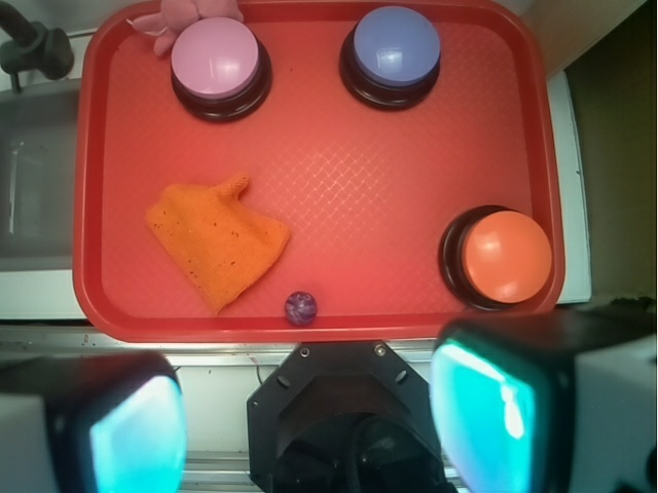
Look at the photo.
Give me the depth of the tray at 401,247.
(A) 61.5 cm
(B) 19.8 cm
(C) 28.8 cm
(D) 42.1 cm

C

From where this photo was taken, how far away is the spot at 183,304?
(A) 28.0 cm
(B) 8.1 cm
(C) 12.3 cm
(D) 18.5 cm

A

Work out how far the spot at 599,214 is from the camera's viewpoint.
(A) 28.4 cm
(B) 57.7 cm

A

What's the 3D distance the spot at 55,339 to the tray at 401,247?
(A) 30.9 cm
(B) 53.0 cm
(C) 18.0 cm
(D) 10.5 cm

A

depth of the spot at 133,53
(A) 29.0 cm
(B) 14.9 cm

A

